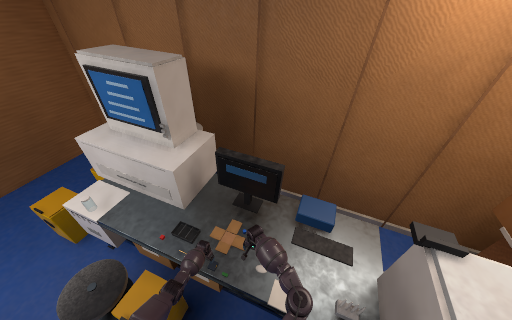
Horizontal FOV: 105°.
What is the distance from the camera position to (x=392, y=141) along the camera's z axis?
2.035 meters

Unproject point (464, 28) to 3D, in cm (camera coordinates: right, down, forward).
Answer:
(148.2, -93.4, 141.0)

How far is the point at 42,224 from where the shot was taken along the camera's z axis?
2515mm

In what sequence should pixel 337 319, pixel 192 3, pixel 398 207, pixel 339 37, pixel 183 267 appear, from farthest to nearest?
pixel 398 207 → pixel 192 3 → pixel 339 37 → pixel 337 319 → pixel 183 267

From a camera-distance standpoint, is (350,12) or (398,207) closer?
(350,12)

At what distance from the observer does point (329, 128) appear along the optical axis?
2.206 meters

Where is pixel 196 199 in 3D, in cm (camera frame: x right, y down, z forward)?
(-58.3, 38.7, 194.6)

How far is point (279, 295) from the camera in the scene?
1.327m

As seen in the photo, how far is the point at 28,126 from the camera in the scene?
2875 millimetres

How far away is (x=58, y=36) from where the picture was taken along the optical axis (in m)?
2.918

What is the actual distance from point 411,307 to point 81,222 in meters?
2.678

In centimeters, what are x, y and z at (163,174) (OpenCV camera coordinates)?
(-75.6, 11.8, 162.1)

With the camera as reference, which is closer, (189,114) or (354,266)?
(354,266)

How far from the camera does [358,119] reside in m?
2.036

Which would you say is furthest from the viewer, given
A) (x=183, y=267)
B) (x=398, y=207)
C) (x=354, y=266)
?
(x=398, y=207)

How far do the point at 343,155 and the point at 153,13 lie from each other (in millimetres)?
2678

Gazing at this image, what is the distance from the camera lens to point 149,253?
1857mm

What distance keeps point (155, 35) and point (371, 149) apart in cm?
280.6

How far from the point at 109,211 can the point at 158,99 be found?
1.136 metres

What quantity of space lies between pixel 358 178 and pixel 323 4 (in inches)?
72.58

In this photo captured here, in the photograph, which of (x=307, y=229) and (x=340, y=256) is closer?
(x=340, y=256)

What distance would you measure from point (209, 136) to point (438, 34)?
2004 mm

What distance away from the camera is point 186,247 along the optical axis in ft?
5.155
